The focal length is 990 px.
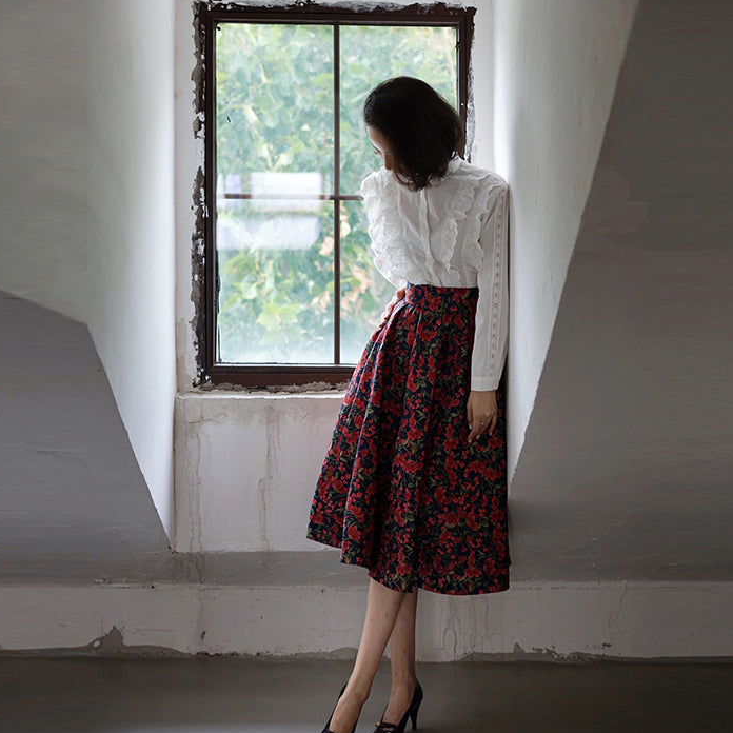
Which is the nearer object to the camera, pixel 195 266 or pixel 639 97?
pixel 639 97

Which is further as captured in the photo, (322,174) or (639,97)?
(322,174)

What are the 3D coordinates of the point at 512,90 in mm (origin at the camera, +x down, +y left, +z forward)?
(-618, -326, 2231)

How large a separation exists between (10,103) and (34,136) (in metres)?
0.06

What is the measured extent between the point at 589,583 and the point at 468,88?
1.38m

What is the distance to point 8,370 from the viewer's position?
1.91m

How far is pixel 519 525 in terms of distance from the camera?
2.40 meters

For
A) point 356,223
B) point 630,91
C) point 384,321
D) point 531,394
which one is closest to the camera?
point 630,91

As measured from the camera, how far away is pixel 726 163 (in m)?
1.44

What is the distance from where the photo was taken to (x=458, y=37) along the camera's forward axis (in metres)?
2.69

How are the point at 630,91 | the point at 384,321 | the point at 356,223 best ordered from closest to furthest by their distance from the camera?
1. the point at 630,91
2. the point at 384,321
3. the point at 356,223

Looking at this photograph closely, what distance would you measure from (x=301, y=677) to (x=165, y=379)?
862 mm

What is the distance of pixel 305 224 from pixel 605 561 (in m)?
1.22

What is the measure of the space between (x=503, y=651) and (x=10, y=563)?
53.5 inches

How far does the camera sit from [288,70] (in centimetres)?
270

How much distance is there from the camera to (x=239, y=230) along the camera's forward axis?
2738mm

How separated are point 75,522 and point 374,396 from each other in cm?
84

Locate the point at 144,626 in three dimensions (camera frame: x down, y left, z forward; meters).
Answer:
(0.72, 0.61, 2.73)

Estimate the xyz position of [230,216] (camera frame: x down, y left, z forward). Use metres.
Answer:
(-0.41, 0.37, 2.73)

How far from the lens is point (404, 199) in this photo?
7.16 ft

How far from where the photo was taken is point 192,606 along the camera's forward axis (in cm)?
273

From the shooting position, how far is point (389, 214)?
222 centimetres
